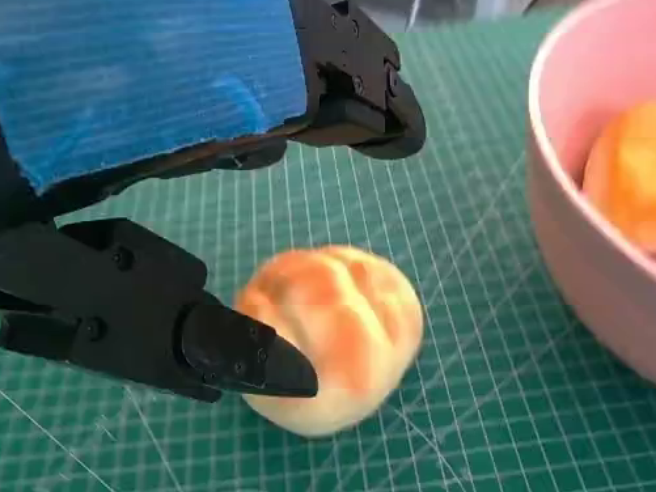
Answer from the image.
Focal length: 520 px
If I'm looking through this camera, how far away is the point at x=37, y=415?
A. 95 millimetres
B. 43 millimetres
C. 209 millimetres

C

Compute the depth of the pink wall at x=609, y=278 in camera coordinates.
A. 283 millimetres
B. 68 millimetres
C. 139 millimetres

C

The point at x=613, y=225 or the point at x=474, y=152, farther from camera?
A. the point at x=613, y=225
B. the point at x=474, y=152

B

